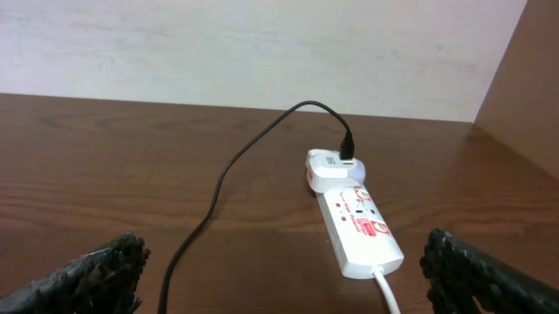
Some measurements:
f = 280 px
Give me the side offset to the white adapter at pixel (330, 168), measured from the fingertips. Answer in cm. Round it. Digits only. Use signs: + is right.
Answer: 6
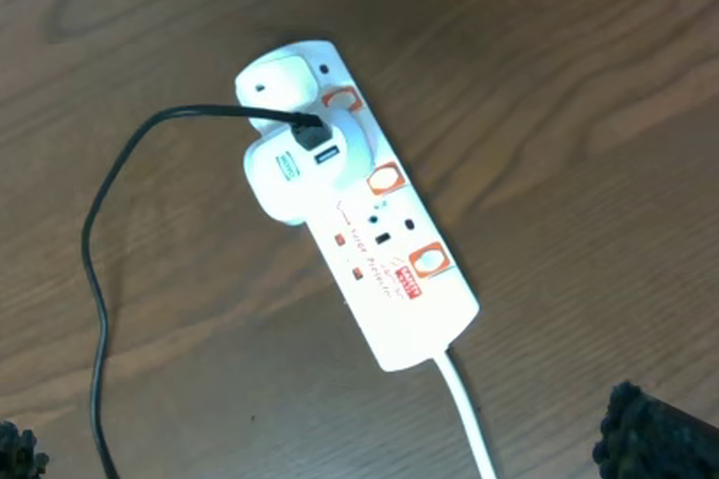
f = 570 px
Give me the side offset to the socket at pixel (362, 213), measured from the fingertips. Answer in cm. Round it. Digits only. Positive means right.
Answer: 4
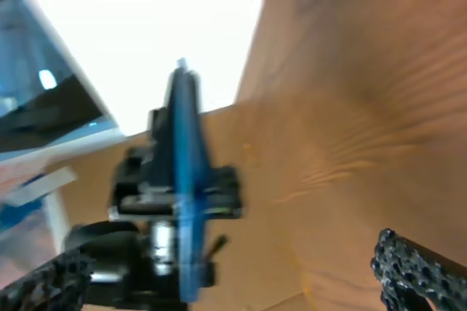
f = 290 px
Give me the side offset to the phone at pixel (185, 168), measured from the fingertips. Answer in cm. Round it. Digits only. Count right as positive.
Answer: -2
